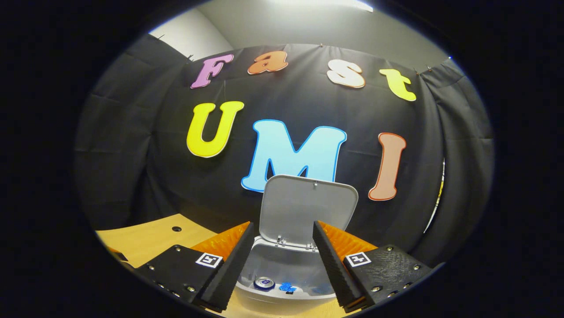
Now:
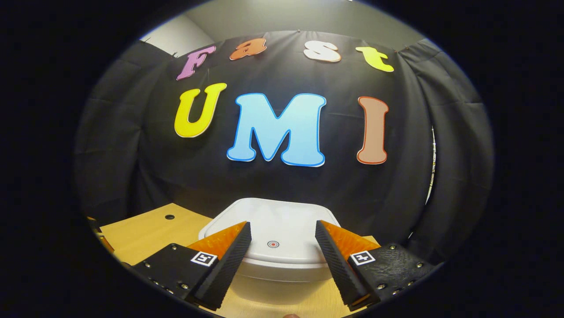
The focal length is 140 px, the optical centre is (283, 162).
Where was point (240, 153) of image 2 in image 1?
[255, 183]
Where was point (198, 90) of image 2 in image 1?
[213, 105]
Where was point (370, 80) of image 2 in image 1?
[392, 110]
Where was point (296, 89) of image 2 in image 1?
[317, 119]
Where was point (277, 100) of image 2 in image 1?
[296, 131]
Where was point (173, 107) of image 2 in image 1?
[186, 119]
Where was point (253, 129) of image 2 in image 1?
[269, 160]
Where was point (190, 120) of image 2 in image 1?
[204, 138]
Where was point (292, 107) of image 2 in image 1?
[312, 141]
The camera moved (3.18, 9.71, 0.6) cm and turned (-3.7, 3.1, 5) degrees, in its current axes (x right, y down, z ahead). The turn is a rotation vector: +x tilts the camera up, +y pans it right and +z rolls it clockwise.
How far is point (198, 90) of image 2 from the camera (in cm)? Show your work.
In image 1: (213, 105)
Lens distortion: too large to triangulate
Estimated depth ~ 52.4 cm
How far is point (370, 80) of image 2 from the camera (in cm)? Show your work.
In image 1: (392, 110)
Lens distortion: too large to triangulate
Estimated depth ~ 42.1 cm
